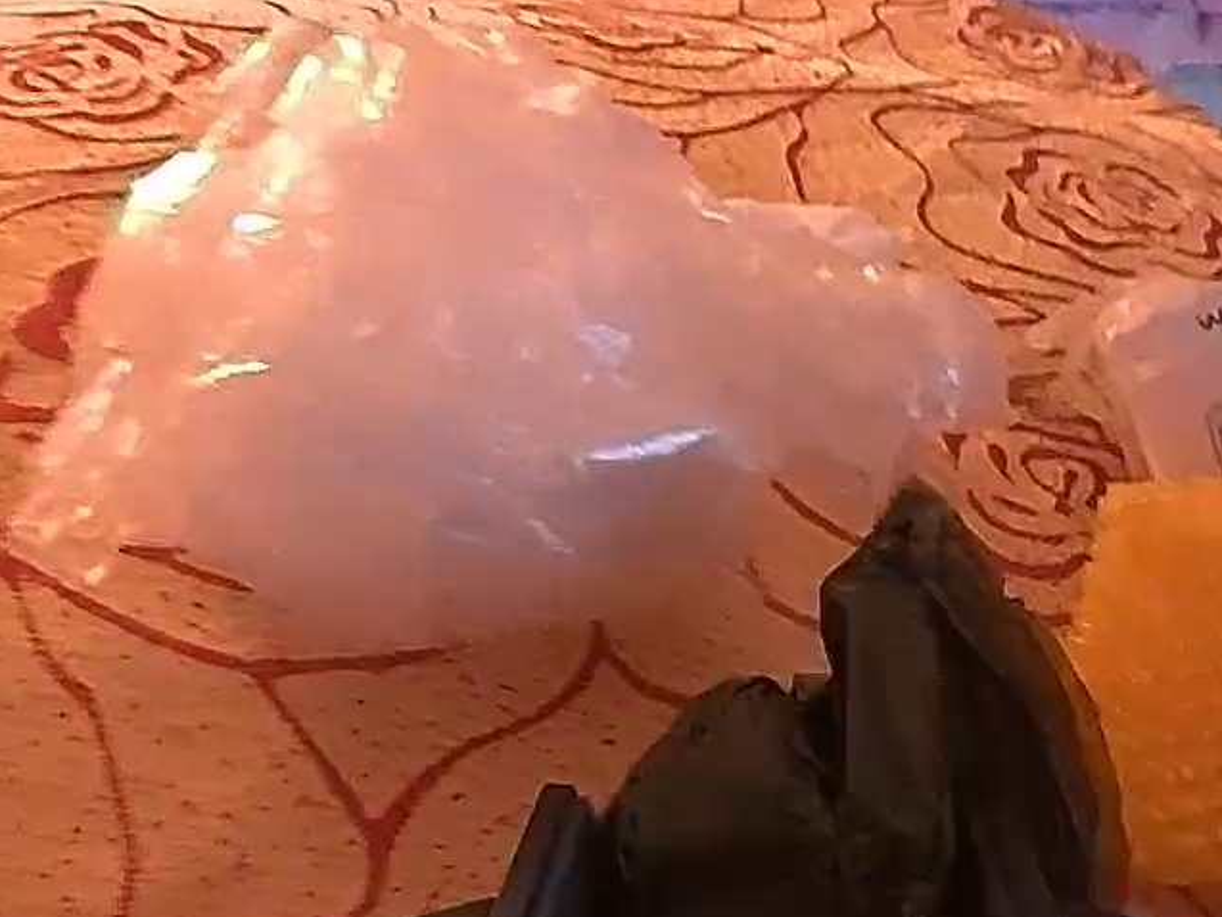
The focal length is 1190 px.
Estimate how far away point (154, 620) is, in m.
0.15
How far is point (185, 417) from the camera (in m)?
0.12
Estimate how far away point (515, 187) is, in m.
0.13
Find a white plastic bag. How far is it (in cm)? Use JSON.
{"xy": [428, 353], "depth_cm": 12.4}
